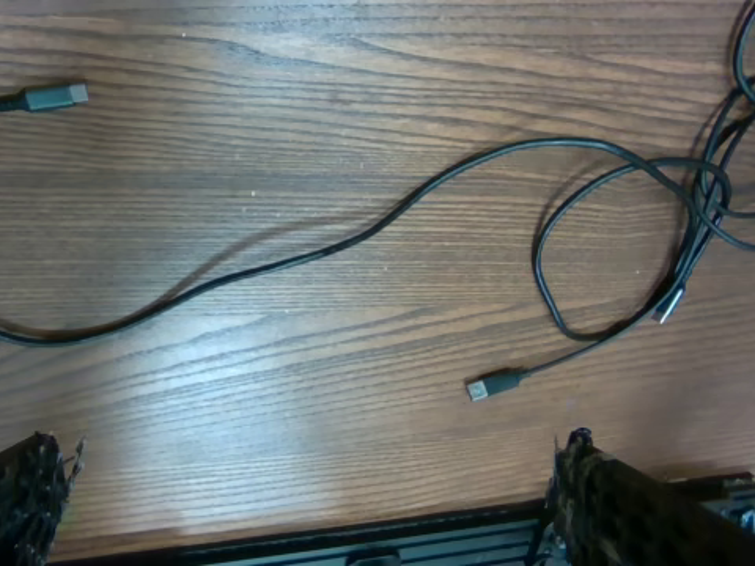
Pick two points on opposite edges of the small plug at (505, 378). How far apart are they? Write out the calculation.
Real size ~ 4.7 cm
Endpoints: (470, 392), (527, 371)
Apparent size = sqrt((527 - 470)**2 + (392 - 371)**2) = 61 px
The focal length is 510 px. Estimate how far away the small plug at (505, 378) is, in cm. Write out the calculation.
Depth = focal length * real size / apparent size = 510 * 4.7 / 61 = 39.3 cm
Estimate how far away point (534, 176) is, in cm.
32.3
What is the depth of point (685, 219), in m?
0.361
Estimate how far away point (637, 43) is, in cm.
29.8
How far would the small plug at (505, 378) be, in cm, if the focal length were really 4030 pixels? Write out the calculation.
Depth = focal length * real size / apparent size = 4030 * 4.7 / 61 = 310.5 cm
